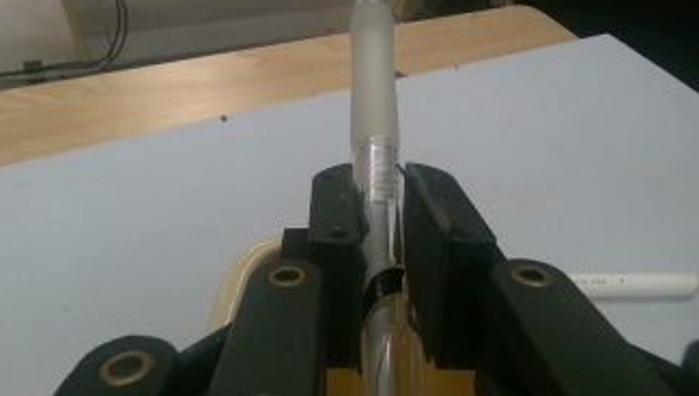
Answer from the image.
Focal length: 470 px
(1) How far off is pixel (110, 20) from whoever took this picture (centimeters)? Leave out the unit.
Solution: 140.5
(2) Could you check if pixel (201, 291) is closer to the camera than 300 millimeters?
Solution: Yes.
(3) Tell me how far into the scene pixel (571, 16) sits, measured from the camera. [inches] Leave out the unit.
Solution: 42.7
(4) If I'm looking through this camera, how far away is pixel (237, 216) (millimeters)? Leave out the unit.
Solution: 259
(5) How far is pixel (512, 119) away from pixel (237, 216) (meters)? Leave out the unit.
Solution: 0.224
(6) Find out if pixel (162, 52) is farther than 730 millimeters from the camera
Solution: Yes.
